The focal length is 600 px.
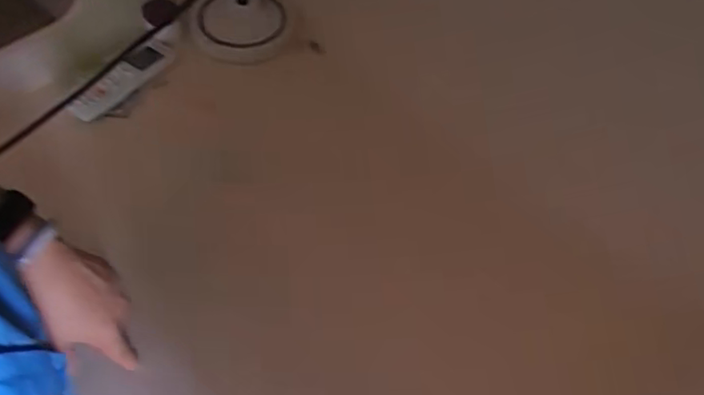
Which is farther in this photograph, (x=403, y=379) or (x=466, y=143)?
(x=403, y=379)

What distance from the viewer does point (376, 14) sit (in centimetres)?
77.0

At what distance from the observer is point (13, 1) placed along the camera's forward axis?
1.638 meters

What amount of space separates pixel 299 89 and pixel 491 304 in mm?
358

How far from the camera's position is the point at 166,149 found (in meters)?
0.721

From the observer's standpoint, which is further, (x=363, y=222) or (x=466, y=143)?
(x=363, y=222)

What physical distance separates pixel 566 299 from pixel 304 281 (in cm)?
30.4

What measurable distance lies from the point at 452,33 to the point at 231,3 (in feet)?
0.983

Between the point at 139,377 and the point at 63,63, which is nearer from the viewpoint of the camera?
the point at 139,377

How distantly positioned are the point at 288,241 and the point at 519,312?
0.941 ft

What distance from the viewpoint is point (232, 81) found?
773 mm

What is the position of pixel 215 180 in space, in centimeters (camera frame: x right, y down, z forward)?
(-16.7, -2.1, 72.3)

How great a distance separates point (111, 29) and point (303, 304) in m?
0.430

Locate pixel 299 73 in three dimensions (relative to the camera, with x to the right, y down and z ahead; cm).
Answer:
(-6.8, -16.0, 77.5)

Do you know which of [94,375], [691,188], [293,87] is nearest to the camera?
[94,375]

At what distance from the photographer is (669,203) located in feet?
2.011

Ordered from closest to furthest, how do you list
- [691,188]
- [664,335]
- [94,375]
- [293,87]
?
[94,375] < [691,188] < [664,335] < [293,87]

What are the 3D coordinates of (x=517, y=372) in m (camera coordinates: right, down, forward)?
(0.204, 0.216, 0.743)

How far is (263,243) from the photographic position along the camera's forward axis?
0.711 m

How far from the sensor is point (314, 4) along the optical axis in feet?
2.655

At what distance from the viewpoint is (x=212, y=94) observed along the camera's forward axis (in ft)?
2.504

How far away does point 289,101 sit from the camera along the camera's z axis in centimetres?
76.5

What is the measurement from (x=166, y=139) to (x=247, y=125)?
0.337 ft
